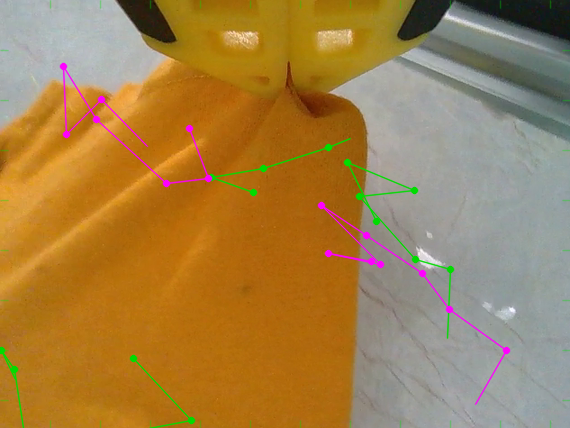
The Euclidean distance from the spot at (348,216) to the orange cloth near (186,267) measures 2.2 in.
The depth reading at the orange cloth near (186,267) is 4.6 in.
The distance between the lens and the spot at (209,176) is 4.9 in.
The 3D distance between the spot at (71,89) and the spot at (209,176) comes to 3.6 in.
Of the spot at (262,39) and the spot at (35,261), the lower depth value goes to the spot at (262,39).
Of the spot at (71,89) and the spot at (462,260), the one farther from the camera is the spot at (71,89).
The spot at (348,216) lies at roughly 4.6 in from the camera.
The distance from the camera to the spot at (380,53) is 2.6 in.
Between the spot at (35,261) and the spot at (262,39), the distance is 4.4 in.
